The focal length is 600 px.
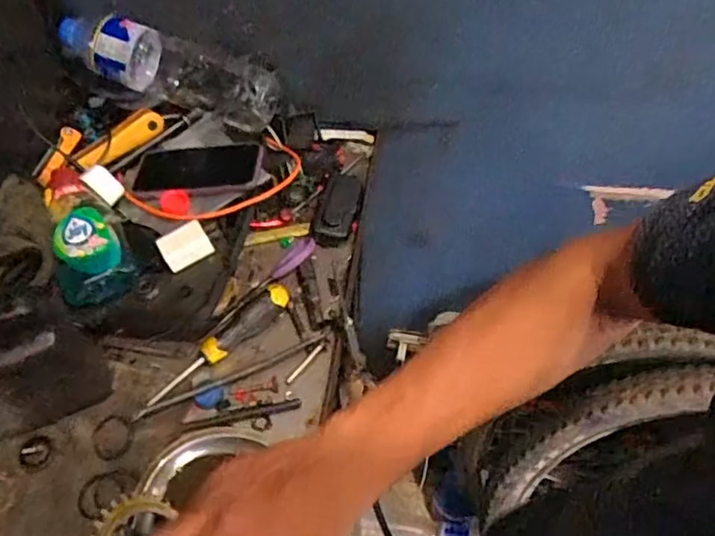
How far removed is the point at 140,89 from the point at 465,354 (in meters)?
0.547

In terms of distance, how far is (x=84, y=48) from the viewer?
0.746 metres

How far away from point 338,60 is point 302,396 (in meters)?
0.423

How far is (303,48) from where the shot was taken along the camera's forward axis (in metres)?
0.745

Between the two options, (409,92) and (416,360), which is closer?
(416,360)

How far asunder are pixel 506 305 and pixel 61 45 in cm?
64.6

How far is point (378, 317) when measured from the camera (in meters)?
1.229

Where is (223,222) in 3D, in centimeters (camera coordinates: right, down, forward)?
(-15.1, -5.1, 67.3)

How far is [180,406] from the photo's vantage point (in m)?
0.605

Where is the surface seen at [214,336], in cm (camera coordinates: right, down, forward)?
(-15.5, 7.4, 64.4)

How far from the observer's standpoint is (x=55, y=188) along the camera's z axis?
642 mm

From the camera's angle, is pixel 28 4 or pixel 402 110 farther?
pixel 402 110

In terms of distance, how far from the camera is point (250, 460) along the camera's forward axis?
38.6cm

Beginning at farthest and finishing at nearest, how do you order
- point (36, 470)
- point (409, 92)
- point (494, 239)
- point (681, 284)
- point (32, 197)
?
point (494, 239)
point (409, 92)
point (32, 197)
point (36, 470)
point (681, 284)

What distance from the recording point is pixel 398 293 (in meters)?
1.183

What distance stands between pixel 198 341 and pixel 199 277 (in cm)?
7.0

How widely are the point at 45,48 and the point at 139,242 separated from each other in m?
0.297

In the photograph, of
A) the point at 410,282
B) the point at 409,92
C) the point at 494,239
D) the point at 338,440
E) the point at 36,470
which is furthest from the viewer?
the point at 410,282

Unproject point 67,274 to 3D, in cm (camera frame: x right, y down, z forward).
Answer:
(-29.3, 0.6, 60.4)

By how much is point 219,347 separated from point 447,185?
488 mm

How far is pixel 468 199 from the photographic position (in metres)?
0.982

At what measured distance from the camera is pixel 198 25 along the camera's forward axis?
2.498 feet
